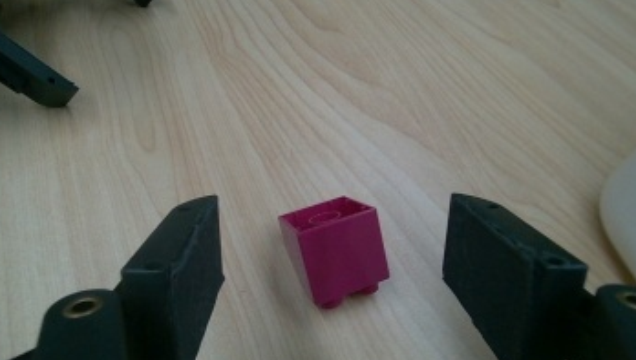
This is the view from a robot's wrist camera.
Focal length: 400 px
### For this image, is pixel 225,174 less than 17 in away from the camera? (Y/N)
Y

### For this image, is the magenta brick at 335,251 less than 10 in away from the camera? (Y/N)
Y

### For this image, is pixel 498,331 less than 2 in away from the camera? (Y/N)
N

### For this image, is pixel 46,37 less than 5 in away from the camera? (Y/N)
N

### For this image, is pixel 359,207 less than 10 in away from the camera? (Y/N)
Y

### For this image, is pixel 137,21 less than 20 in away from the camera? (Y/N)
Y

